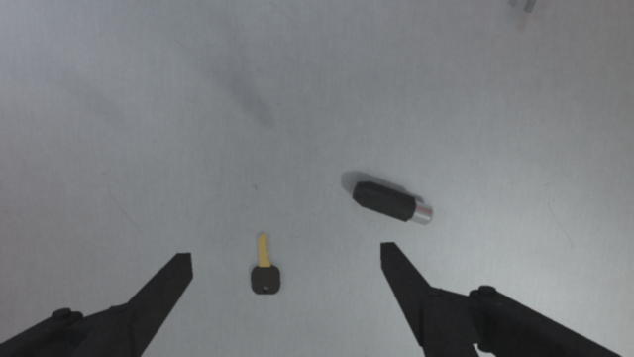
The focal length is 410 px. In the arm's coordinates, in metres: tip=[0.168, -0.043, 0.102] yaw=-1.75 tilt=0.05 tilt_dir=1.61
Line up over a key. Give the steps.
Key: pixel (264, 272)
Spot straight below the gripper: (301, 202)
Error right in the picture ~ -0.025 m
Error up in the picture ~ -0.045 m
Picture right, in the arm's axes = (cos(yaw), sin(yaw)) = (cos(-1.75), sin(-1.75)) = (-0.178, -0.984)
Picture up, in the arm's axes = (-sin(yaw), cos(yaw)) = (0.984, -0.178)
Move = error right * picture right + error up * picture up = -0.025 * (-0.178, -0.984) + (-0.045) * (0.984, -0.178) = (-0.040, 0.033) m
Goal = tip + move = (0.168, -0.043) + (-0.040, 0.033) = (0.128, -0.010) m
Length of the move = sqrt((-0.040)**2 + 0.033**2) = 0.052 m
Already lined up (within 0.02 m)? 0.052 >= 0.02, so no
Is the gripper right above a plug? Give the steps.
Plug: pixel (391, 202)
Spot straight below the gripper: (301, 202)
Error right in the picture ~ 0.056 m
Error up in the picture ~ 0.002 m
Picture right, in the arm's axes = (cos(yaw), sin(yaw)) = (cos(-1.75), sin(-1.75)) = (-0.178, -0.984)
Picture up, in the arm's axes = (-sin(yaw), cos(yaw)) = (0.984, -0.178)
Move = error right * picture right + error up * picture up = 0.056 * (-0.178, -0.984) + 0.002 * (0.984, -0.178) = (-0.008, -0.055) m
Goal = tip + move = (0.168, -0.043) + (-0.008, -0.055) = (0.160, -0.098) m
Length of the move = sqrt((-0.008)**2 + (-0.055)**2) = 0.056 m
Lined up (within 0.02 m)? 0.056 >= 0.02, so no
